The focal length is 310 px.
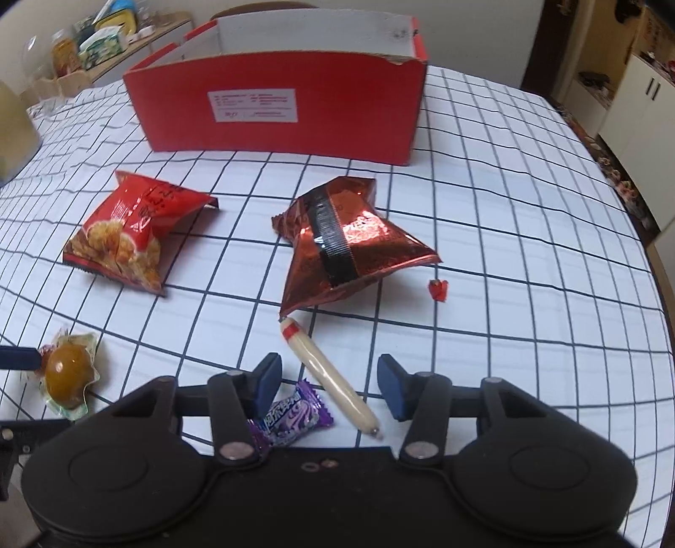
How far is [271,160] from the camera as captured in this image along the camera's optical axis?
0.272 metres

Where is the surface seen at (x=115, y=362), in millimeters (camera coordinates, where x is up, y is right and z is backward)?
(-52, -149, -175)

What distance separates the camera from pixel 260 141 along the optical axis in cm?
26.7

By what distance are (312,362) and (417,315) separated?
72 mm

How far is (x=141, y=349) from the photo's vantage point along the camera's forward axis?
0.181 meters

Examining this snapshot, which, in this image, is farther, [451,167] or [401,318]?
[451,167]

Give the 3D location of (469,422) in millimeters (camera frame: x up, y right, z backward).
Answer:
(-77, 79, -154)

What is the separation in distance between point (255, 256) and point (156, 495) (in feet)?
0.620

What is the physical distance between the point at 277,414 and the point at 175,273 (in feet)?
0.421

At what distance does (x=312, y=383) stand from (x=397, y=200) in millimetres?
157

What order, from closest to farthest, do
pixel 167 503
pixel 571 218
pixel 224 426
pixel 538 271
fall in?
pixel 167 503
pixel 224 426
pixel 538 271
pixel 571 218

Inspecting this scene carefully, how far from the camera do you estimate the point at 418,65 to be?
176mm

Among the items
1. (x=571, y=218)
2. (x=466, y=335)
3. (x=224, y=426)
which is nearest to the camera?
(x=224, y=426)

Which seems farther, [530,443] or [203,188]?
[203,188]

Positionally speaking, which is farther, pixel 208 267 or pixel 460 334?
pixel 208 267

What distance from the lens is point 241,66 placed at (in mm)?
194

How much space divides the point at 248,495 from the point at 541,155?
417 mm

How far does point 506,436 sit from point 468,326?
0.468 ft

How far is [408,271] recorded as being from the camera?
0.210m

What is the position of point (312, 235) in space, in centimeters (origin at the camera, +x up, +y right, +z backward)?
(2.7, -1.0, -16.4)

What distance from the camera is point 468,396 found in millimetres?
86

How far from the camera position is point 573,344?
0.583ft

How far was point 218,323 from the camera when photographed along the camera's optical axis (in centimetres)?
19.1
